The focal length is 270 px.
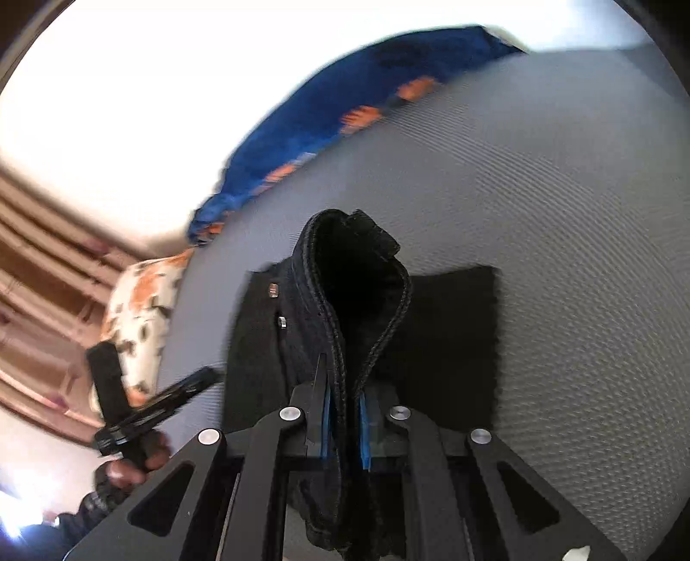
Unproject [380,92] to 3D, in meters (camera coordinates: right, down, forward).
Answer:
(0.056, -0.312, 0.329)

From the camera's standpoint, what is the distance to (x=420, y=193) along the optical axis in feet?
0.808

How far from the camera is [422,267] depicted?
8.31 inches

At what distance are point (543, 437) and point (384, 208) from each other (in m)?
0.251

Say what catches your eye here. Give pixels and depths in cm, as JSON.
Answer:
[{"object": "flowery pillow", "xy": [142, 311], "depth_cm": 67.7}]

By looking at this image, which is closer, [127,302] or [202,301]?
[202,301]

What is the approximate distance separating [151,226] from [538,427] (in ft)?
3.883

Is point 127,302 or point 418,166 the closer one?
point 418,166

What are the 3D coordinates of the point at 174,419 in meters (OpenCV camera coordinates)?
(-0.350, 0.262, 0.417)

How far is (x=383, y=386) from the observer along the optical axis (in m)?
0.093

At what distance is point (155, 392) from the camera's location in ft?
1.917

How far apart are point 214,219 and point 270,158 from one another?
0.267 m

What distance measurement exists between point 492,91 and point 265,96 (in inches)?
16.01

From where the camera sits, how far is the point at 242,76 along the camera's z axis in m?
0.358

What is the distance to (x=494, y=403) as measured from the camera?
0.131 m

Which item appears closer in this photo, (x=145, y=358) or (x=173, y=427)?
(x=173, y=427)

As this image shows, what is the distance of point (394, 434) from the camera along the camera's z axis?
0.071 meters

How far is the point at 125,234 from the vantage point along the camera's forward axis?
85.7 centimetres
